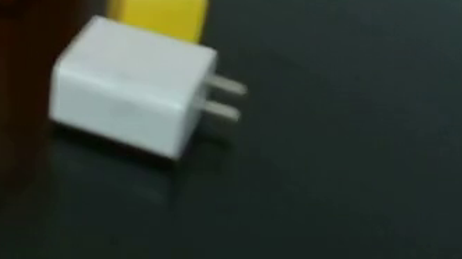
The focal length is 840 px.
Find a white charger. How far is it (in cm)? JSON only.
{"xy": [131, 85], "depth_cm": 32.4}
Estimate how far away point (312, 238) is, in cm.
30.9
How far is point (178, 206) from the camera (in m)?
0.312
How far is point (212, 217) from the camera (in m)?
0.310
